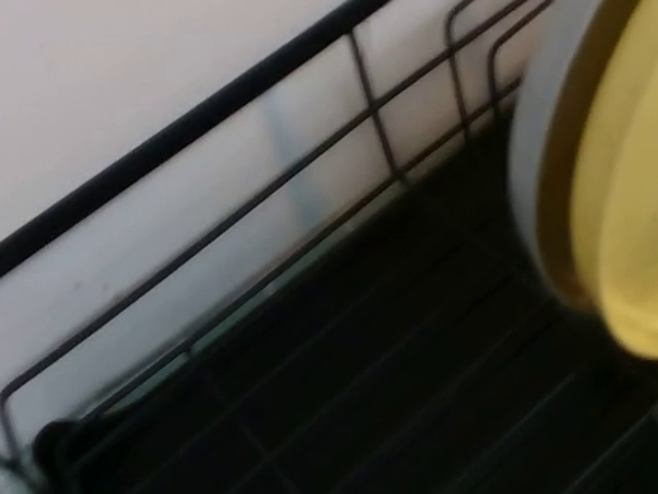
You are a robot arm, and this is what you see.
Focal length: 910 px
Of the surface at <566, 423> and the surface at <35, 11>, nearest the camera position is the surface at <35, 11>.
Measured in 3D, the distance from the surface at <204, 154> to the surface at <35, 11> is 10.3 cm.
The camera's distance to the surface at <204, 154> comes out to 40.1 cm.
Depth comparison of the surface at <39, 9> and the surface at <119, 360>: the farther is the surface at <119, 360>.
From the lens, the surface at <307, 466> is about 40.1 cm away.
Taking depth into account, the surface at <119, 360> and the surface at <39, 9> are 18.7 cm apart.
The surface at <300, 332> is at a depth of 44.9 cm.
